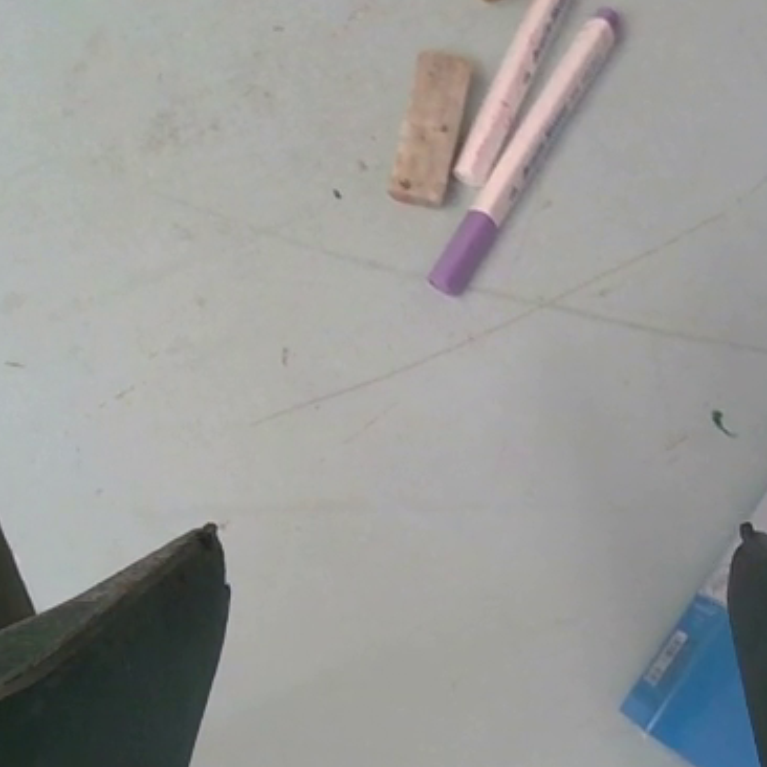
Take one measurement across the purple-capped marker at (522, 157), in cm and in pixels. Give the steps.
True size ≈ 12.2 cm
Endpoints: (442, 289), (612, 10)
Size in the image = √((612 − 442)² + (289 − 10)²) = 327 px
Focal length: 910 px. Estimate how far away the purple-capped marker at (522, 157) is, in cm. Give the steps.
Depth = focal length × true size ÷ size in the image = 910 × 12.2 ÷ 327 = 34.0 cm
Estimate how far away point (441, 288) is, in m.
0.325
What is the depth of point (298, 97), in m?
0.332
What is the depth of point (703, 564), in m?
0.329
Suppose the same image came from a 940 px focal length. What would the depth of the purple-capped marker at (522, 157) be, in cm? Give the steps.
Depth = focal length × true size ÷ size in the image = 940 × 12.2 ÷ 327 = 35.1 cm
